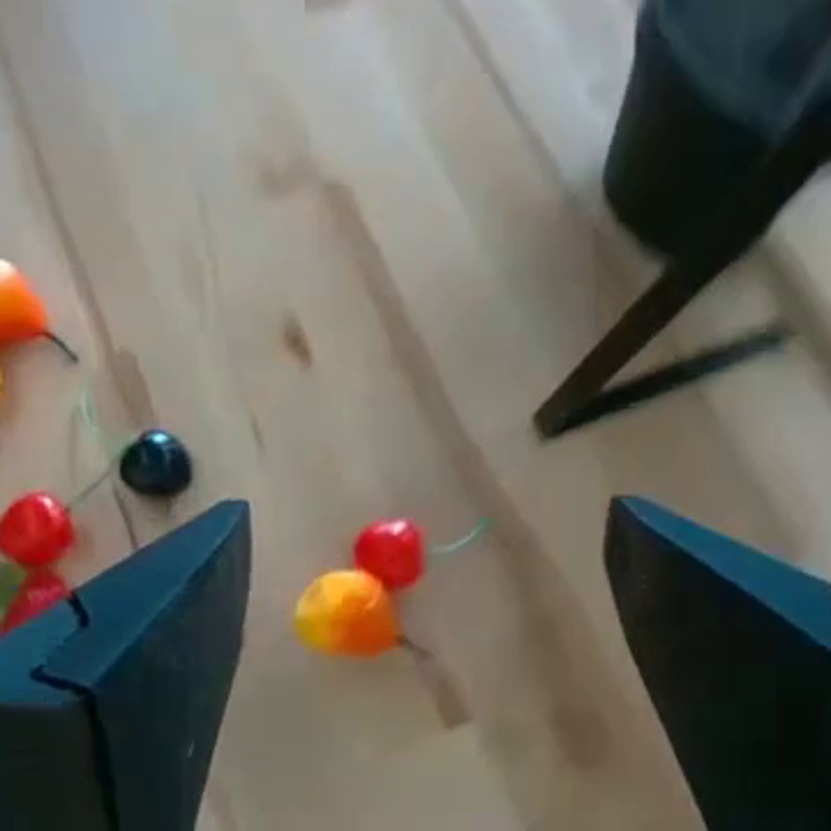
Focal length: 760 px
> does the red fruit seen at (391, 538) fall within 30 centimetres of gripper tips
yes
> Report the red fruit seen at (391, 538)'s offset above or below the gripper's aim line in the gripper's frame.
down: 7.5 centimetres
